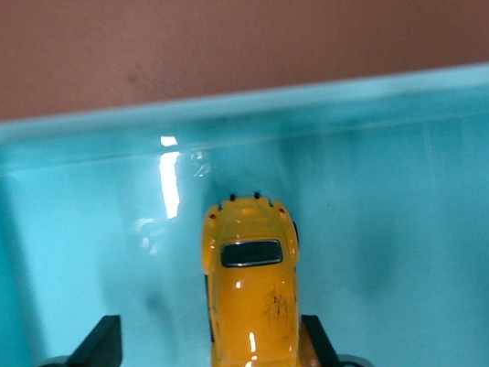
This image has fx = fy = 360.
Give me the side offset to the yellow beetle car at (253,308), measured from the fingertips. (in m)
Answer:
right by 0.018
